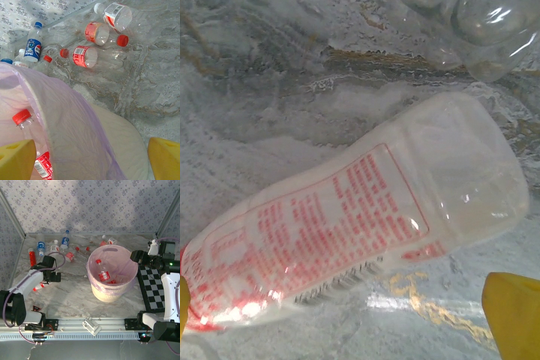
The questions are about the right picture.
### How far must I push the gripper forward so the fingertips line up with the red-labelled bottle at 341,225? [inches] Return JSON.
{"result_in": 0.6}

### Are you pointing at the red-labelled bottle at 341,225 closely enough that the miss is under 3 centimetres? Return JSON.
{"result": true}

